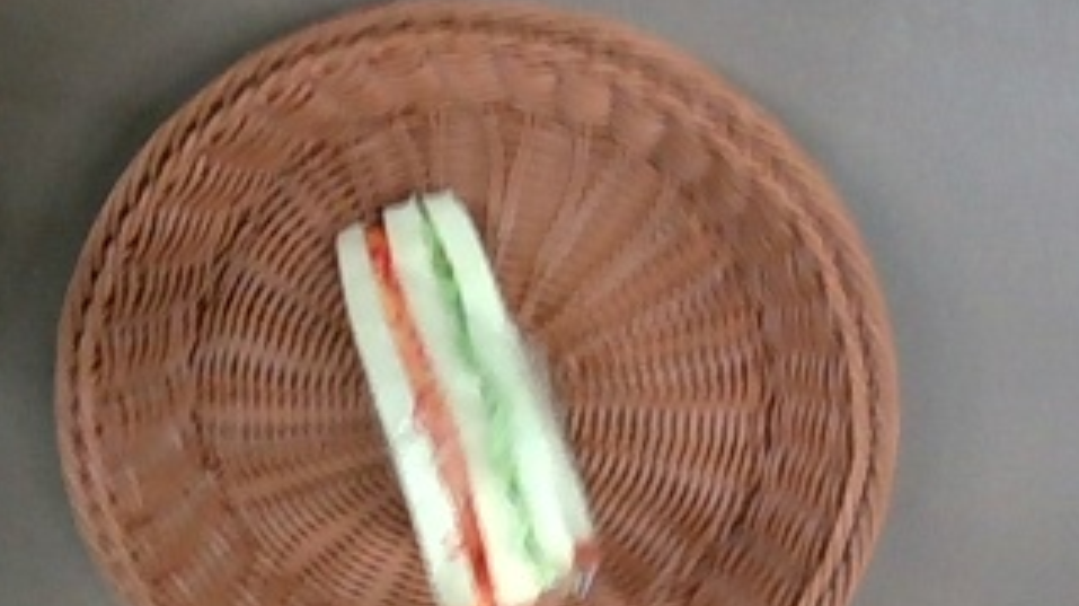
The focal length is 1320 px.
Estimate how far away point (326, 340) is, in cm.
48.8
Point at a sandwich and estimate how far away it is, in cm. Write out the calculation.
Pixel: (468, 414)
Edge pixels: (392, 443), (550, 393)
Size in pixels = √((550 - 392)² + (443 - 393)²) = 166 px
True size ≈ 5.3 cm
Depth = focal length · true size / size in pixels = 1320 · 5.3 / 166 = 42.1 cm
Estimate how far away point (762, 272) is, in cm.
46.1
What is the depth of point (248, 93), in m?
0.422
